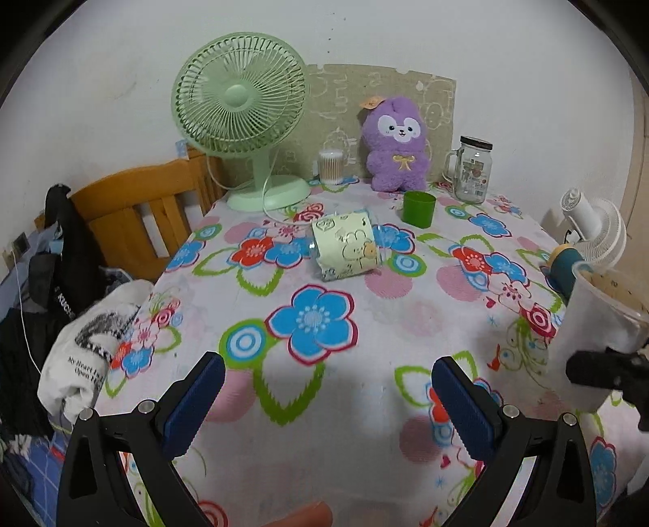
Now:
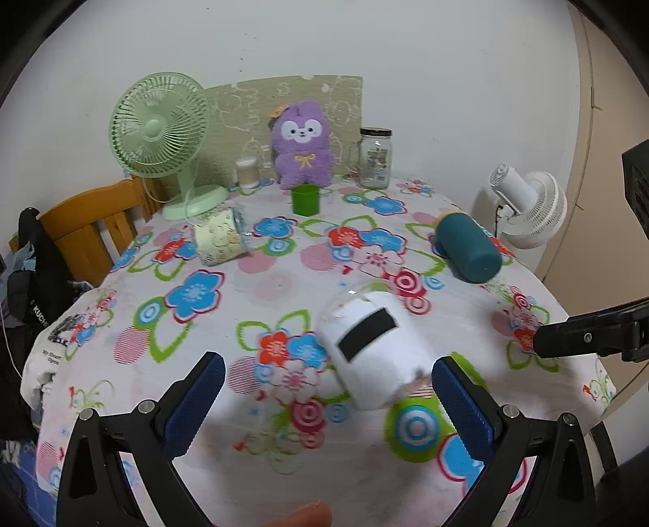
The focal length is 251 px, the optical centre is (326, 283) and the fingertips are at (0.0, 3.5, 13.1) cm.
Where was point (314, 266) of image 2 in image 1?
[456, 294]
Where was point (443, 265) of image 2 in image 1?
[560, 301]
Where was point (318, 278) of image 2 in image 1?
[466, 311]
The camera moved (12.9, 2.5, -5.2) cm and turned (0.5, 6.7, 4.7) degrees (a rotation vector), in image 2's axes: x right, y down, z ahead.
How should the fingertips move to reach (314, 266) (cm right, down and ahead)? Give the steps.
Match in image 1: (456, 294)
Lens distortion: too large to triangulate
Depth ≈ 31.5 cm
Right of the camera = (x − centre x) × depth / focal length = (314 − 326) × 31.5 / 251 = -1.5 cm
Down from the camera = (y − centre y) × depth / focal length = (266 − 283) × 31.5 / 251 = -2.1 cm
Offset = (right, down, depth) − fingertips = (-1.5, -2.1, 31.5) − (0.0, 3.5, 13.1) = (-1.5, -5.6, 18.4) cm
Between the fingers? no
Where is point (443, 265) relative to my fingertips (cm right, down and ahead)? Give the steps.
Match in image 1: (560, 301)
Lens distortion: too large to triangulate
Depth ≈ 31.2 cm
Right of the camera ≈ 15.8 cm
Down from the camera ≈ -2.4 cm
Offset = (right, down, depth) − fingertips = (15.8, -2.4, 31.2) − (0.0, 3.5, 13.1) = (15.8, -5.9, 18.1) cm
Between the fingers? no
